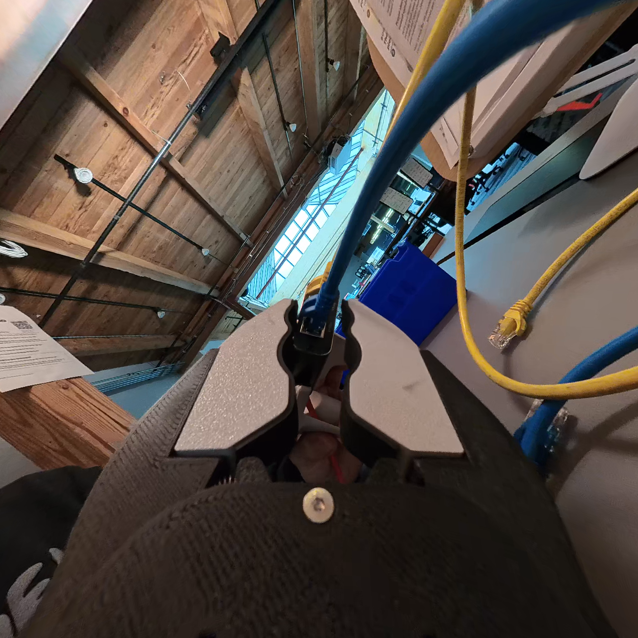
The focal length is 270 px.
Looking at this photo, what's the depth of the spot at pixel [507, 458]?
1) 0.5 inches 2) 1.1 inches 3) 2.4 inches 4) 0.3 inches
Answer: 3
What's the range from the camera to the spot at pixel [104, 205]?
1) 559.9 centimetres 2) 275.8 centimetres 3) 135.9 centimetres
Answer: 2
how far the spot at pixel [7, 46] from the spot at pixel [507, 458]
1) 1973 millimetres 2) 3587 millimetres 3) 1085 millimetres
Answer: 1
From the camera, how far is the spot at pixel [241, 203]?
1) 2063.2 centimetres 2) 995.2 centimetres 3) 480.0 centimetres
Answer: 3
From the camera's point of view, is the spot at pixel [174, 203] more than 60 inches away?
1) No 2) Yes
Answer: 2
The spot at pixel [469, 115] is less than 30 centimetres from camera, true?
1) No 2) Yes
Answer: 2
